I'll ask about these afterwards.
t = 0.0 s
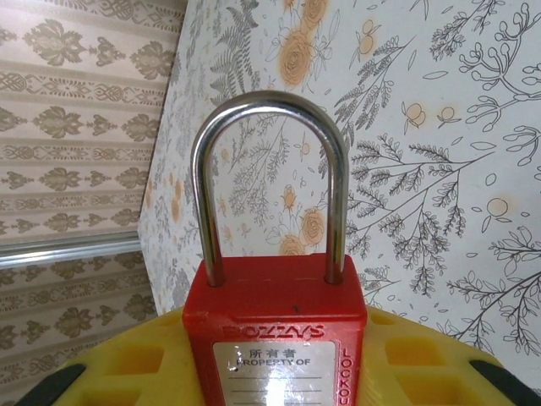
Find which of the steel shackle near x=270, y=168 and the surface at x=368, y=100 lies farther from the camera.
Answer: steel shackle near x=270, y=168
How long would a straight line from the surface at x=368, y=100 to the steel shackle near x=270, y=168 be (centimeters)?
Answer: 12.4
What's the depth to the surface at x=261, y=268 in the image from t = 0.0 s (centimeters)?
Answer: 8.5
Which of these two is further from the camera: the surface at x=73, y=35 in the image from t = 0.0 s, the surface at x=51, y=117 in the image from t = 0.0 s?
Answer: surface at x=51, y=117 in the image from t = 0.0 s
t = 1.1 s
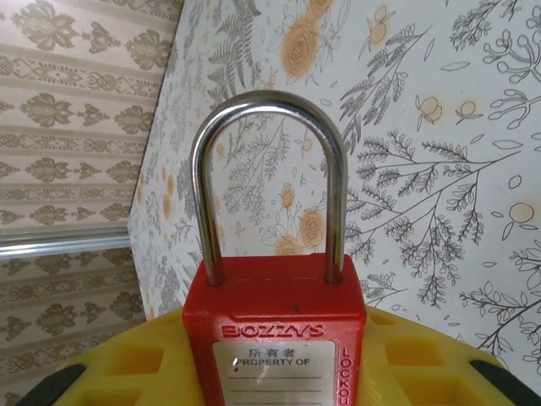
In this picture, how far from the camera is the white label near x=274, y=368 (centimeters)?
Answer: 7.9
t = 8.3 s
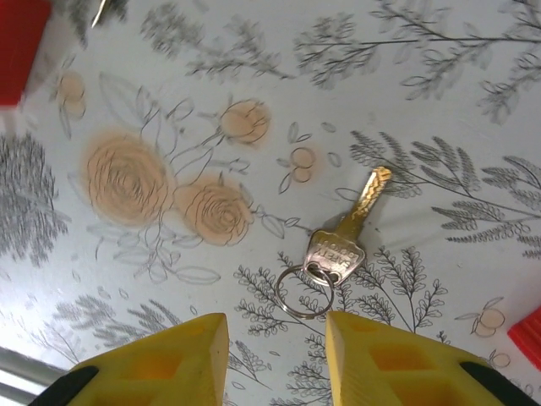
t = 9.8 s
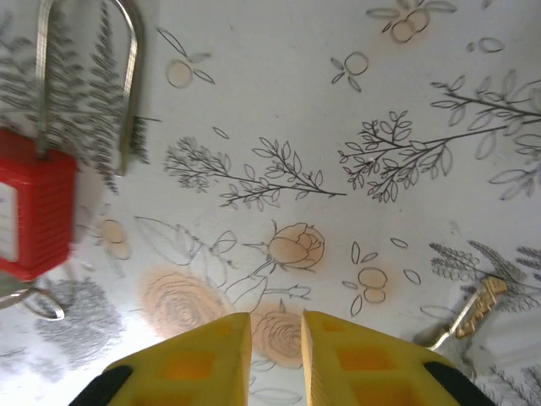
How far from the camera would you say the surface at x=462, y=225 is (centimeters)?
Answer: 9.2
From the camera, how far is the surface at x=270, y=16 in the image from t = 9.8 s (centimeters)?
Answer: 8.7
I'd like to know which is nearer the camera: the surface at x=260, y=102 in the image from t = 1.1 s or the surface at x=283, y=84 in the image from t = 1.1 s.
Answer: surface at x=260, y=102 in the image from t = 1.1 s
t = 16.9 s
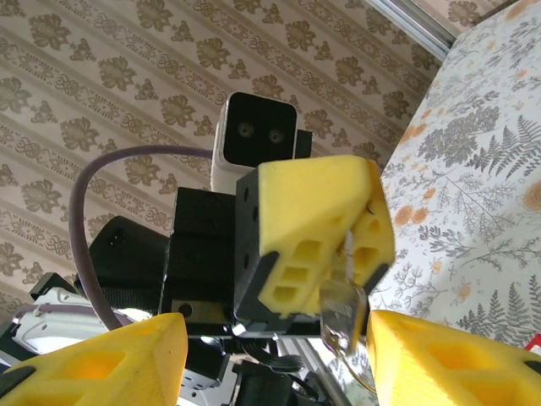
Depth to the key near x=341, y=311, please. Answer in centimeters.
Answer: 10.6
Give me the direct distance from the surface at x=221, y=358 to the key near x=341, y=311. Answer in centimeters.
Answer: 16.4
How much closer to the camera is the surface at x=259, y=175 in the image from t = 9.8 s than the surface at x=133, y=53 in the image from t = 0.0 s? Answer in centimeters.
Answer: 41.4
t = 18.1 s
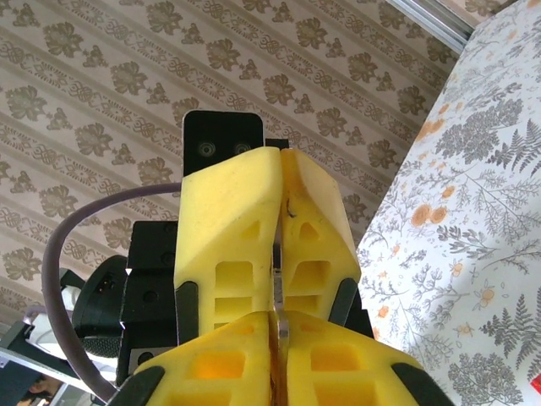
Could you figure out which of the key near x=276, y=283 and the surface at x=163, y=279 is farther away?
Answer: surface at x=163, y=279
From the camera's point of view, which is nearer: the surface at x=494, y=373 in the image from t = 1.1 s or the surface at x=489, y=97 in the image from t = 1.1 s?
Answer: surface at x=494, y=373 in the image from t = 1.1 s
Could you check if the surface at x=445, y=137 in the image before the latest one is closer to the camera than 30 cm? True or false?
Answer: false
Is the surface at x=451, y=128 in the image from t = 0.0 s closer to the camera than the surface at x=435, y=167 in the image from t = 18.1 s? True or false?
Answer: true
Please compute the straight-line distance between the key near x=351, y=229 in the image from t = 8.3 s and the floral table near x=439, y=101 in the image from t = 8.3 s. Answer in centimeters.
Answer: 5.6
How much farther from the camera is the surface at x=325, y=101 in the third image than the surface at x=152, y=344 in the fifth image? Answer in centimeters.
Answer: 4.8
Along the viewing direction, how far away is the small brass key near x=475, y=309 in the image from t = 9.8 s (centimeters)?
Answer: 9.9
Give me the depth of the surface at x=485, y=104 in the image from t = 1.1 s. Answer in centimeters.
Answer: 15.3
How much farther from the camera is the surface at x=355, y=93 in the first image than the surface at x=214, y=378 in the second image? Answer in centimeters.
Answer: 14.5
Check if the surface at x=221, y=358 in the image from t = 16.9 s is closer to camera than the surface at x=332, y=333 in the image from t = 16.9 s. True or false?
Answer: false
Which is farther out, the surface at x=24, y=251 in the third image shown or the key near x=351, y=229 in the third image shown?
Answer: surface at x=24, y=251 in the third image shown
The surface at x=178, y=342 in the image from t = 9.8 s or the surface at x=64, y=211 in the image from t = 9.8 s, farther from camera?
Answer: surface at x=64, y=211 in the image from t = 9.8 s
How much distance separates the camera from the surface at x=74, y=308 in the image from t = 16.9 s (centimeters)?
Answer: 33.5
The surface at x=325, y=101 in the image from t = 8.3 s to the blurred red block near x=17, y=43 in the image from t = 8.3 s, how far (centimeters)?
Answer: 11.5
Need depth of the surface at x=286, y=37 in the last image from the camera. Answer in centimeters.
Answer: 69.9
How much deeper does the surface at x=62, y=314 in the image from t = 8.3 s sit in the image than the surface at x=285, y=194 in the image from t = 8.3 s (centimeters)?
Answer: 3.2
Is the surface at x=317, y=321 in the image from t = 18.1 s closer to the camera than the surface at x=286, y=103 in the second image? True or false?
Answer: false
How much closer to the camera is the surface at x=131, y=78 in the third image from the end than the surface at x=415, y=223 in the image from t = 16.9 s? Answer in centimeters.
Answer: 39.9
